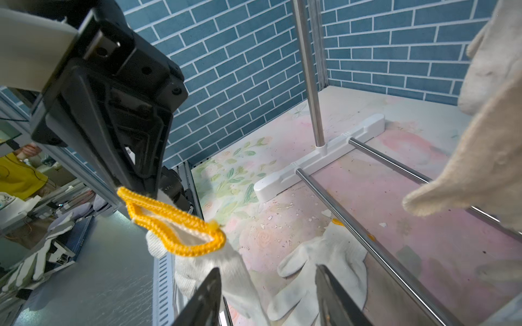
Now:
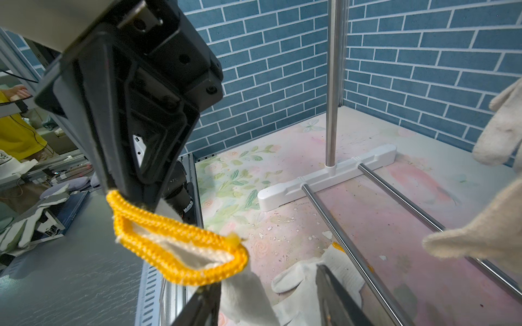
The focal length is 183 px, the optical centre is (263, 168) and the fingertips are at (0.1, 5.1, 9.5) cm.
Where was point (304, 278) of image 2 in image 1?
[308, 258]
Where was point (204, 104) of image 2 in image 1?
[173, 105]
